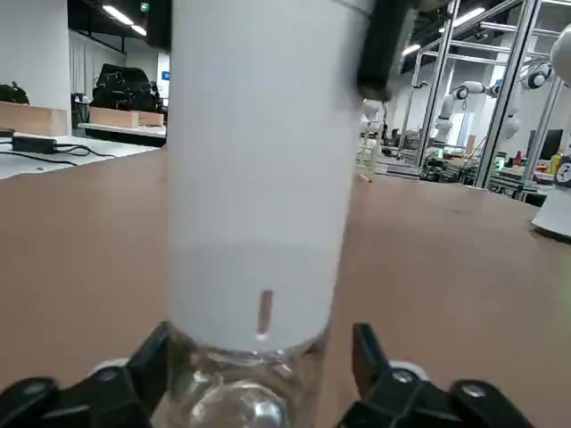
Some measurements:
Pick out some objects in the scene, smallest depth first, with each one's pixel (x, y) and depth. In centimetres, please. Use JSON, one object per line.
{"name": "black power adapter", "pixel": [20, 144], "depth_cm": 84.3}
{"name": "wooden box", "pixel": [20, 118], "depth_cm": 120.5}
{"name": "wooden box", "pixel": [107, 117], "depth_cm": 210.7}

